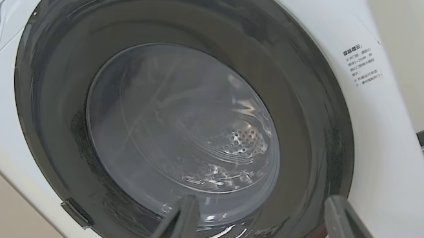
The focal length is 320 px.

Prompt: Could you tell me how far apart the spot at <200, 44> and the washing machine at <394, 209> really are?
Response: about 347 mm

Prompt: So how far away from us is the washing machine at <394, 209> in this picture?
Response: about 409 mm

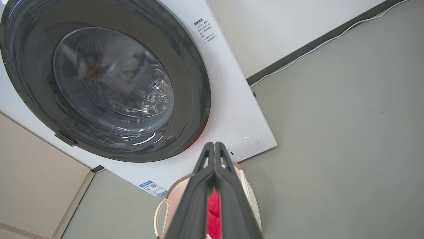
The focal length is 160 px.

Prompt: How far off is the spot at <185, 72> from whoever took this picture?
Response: about 360 mm

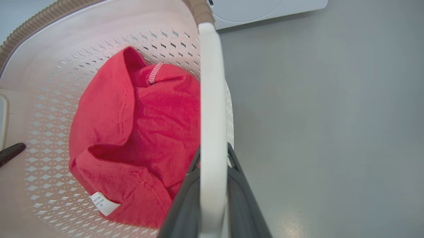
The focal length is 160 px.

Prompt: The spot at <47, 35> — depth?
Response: about 147 mm

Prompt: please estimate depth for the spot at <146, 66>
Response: about 174 mm

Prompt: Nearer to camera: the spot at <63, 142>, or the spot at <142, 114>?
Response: the spot at <142, 114>

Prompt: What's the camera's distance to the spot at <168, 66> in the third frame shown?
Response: about 172 mm

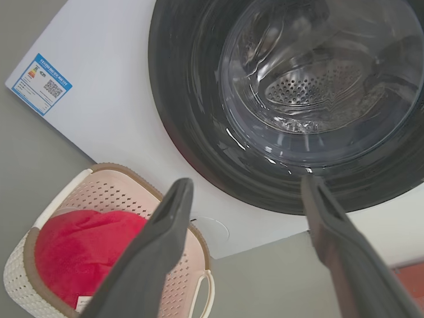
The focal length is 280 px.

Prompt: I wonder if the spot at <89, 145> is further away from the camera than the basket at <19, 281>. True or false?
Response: true

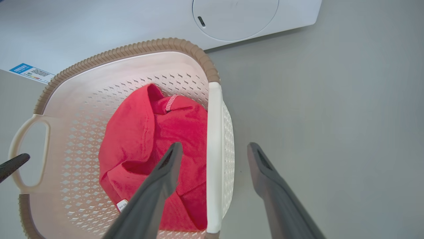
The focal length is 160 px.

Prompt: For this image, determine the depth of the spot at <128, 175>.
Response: about 189 mm

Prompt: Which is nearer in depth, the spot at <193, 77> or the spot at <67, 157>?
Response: the spot at <193, 77>

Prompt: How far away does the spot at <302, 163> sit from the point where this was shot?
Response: about 223 mm

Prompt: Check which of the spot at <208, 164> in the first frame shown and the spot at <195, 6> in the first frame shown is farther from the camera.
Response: the spot at <208, 164> in the first frame shown

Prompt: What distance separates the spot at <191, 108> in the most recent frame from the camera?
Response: about 215 mm

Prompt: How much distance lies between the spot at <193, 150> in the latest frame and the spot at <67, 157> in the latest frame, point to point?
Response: about 192 mm

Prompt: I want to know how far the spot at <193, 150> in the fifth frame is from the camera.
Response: about 211 mm

